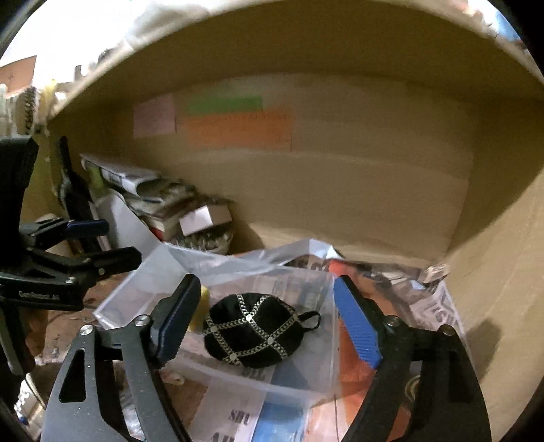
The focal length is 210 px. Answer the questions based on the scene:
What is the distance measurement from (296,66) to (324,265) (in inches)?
13.33

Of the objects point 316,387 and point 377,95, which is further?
point 377,95

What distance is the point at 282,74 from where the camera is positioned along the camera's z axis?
0.857ft

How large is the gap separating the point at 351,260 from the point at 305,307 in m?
0.137

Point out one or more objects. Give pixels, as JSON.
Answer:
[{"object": "clear plastic bag", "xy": [258, 258]}, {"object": "clear plastic bin", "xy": [143, 289]}]

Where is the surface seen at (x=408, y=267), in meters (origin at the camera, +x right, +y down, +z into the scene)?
(0.265, 0.078, 0.320)

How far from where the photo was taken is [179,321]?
0.264ft

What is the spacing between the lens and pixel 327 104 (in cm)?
26.4

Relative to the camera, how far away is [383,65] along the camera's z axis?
163 mm

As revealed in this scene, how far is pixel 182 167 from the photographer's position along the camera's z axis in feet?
1.325

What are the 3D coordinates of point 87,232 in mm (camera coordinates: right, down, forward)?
(-196, 7, 168)

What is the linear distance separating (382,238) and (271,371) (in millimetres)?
274

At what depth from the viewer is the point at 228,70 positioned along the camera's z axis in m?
0.246

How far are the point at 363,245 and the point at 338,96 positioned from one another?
0.253 metres

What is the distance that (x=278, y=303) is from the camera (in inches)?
9.63

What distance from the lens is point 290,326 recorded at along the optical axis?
0.226 m

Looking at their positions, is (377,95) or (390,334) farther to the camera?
(377,95)
